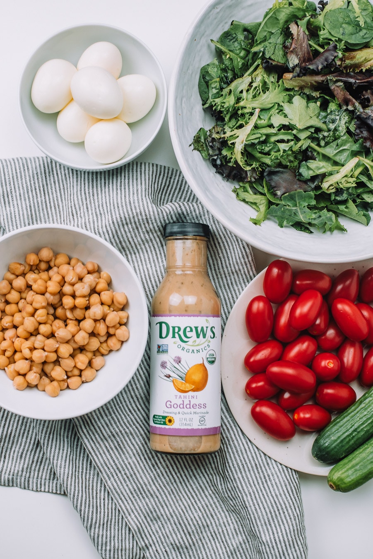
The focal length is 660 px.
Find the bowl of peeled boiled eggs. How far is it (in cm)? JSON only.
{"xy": [92, 97], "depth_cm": 54.0}
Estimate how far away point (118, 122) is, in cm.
56.4
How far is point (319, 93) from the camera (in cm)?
51.9
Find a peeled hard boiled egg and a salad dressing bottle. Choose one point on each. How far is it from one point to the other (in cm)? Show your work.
Peeled hard boiled egg: at (52, 85), depth ≈ 55.7 cm
Salad dressing bottle: at (185, 347), depth ≈ 53.7 cm
Gap in the image plane ≈ 24.5 cm
Depth gap = 55.7 − 53.7 = 2.0 cm
Straight-line distance = √(gap in the image plane² + depth gap²) = √(24.5² + 2.0²) = 24.6 cm
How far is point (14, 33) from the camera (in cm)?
60.8
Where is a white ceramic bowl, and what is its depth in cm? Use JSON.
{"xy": [72, 53], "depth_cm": 58.0}
